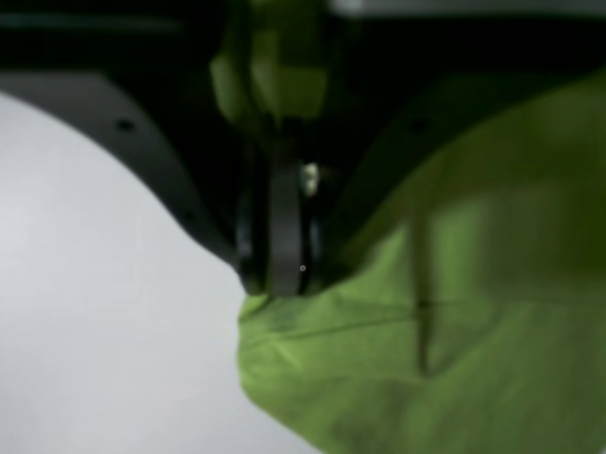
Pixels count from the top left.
What depth would a depth sensor at the camera report for pixel (186, 376)? Answer in a sentence.

The z-distance from the camera to pixel (186, 376) is 11.0cm.

Please tell me the depth of pixel (138, 428) as seen from the camera. Answer in a sentence.

The depth of pixel (138, 428) is 10.5cm.

i need the depth for pixel (8, 142)
Answer in a sentence.

The photo places pixel (8, 142) at a depth of 9.9cm.

Pixel (138, 428) and pixel (139, 240): distance? Answer in a sentence.

Going straight from pixel (138, 428) to pixel (139, 240) covers 5.4cm.

What's the straight distance from pixel (30, 146) over to pixel (105, 324)? Tell me briefly.

Straight-line distance, pixel (30, 146) to pixel (105, 324): 5.4cm.

how far away is pixel (53, 416) from pixel (8, 142)
Answer in a sentence.

The estimated distance from pixel (53, 416) to pixel (8, 142) is 7.6cm.

